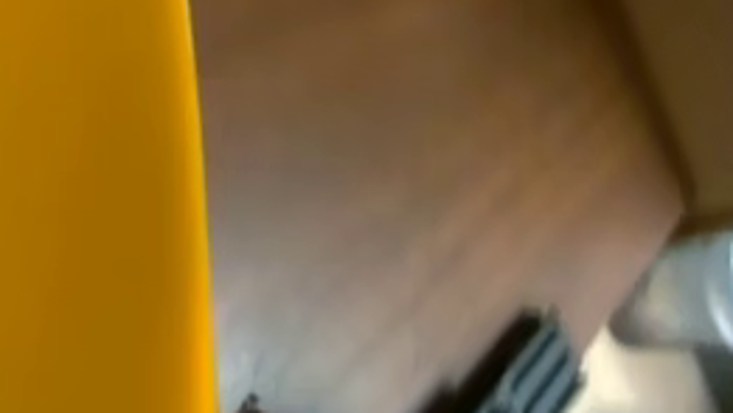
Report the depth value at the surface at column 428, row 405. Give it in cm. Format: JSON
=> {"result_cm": 58.5}
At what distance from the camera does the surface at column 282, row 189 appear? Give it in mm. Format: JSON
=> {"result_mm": 519}
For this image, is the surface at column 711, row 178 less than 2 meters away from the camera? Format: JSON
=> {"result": true}
